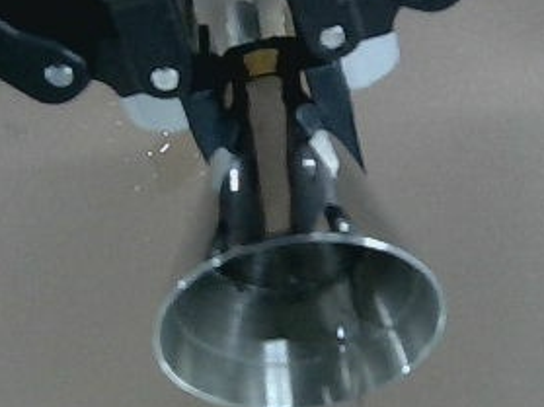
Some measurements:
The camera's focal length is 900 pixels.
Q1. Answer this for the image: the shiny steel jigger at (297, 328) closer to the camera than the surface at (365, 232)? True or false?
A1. false

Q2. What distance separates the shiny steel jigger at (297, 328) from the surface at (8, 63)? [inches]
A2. That's roughly 2.8 in.

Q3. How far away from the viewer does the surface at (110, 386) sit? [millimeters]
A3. About 376 mm.

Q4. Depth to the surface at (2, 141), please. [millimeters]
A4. Depth: 331 mm.

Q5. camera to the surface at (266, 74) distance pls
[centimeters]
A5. The camera is 16.0 cm from the surface at (266, 74).

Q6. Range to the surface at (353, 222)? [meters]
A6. Maybe 0.140 m.

